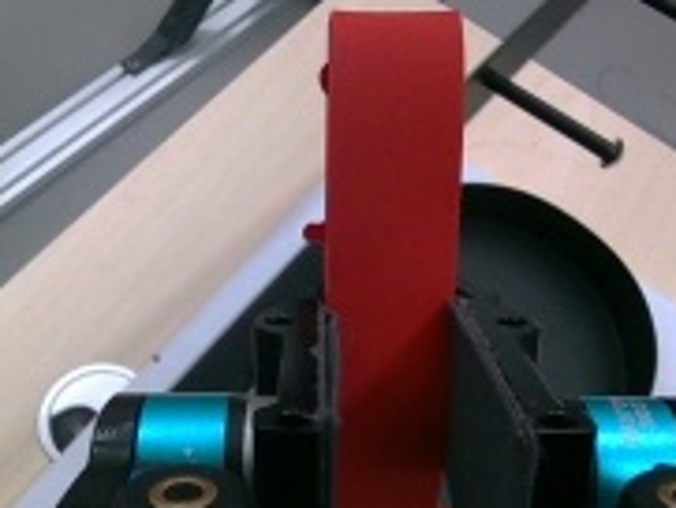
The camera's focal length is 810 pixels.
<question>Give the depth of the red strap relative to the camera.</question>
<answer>106 mm</answer>
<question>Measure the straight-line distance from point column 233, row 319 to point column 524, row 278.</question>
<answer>153 mm</answer>
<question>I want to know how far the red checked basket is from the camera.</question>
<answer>no red checked basket visible</answer>
